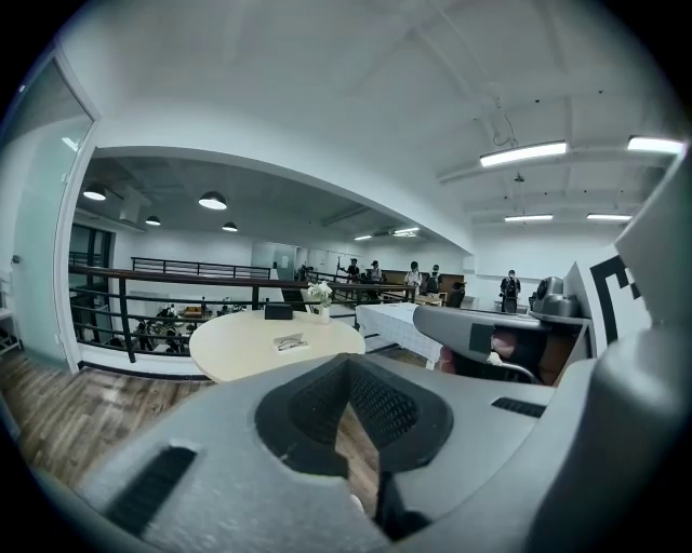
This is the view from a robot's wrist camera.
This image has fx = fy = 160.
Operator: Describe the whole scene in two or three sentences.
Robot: A wide-angle camera looks over a grey gripper with black textured pads toward a pale, rounded table holding a vase of white flowers and a dark box. Behind it, a dark railing overlooks another area lit by round ceiling lamps, and several people stand in the background. The walls and ceiling are white, with bright rectangular lights on the right and a wood-look floor on the left.
Operator: Give me the range from the camera to the table @ (x=233, y=351). Measure in feet.
Robot: 2.0 feet
Operator: does point (x=285, y=230) sit closer to the lens than point (x=464, y=340) does
(Y/N)
Robot: N
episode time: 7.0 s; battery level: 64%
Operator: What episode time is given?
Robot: The episode time given is 7.0 s.
Operator: From this vantage point, how far off is point (x=333, y=180)? Measure in feet.
Robot: 5.1 feet
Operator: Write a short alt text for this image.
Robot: Fisheye view from a gripper of a bright indoor space with a pale table, white flowers and people in the distance.
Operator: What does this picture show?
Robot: It is a fisheye view past a grey gripper into a white-walled room with tables, a dark railing and several people in the background.
